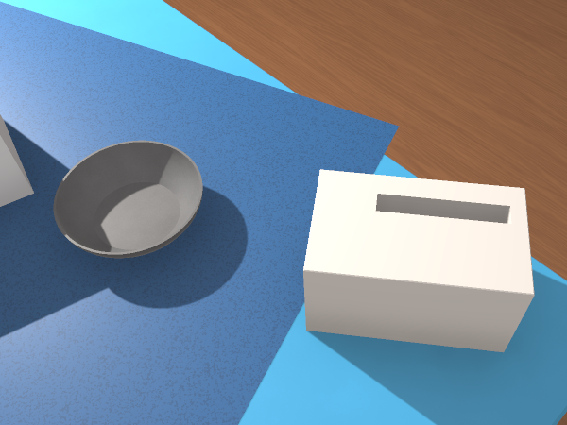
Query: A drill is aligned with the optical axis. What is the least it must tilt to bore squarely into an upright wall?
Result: about 52 deg
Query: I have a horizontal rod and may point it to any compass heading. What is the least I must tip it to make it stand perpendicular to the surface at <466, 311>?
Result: about 0 deg
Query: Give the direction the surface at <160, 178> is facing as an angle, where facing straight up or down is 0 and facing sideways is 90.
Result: about 39 deg
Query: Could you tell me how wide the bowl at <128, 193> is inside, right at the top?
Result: about 0.095 metres
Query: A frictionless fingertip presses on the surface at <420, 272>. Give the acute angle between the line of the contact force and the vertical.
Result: about 0 deg
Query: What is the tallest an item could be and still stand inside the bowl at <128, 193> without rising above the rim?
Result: about 0.023 metres
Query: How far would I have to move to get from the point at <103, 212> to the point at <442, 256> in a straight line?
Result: about 0.241 metres
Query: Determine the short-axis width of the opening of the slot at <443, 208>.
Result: about 0.013 metres
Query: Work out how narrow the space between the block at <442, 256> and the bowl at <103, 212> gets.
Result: about 0.080 metres
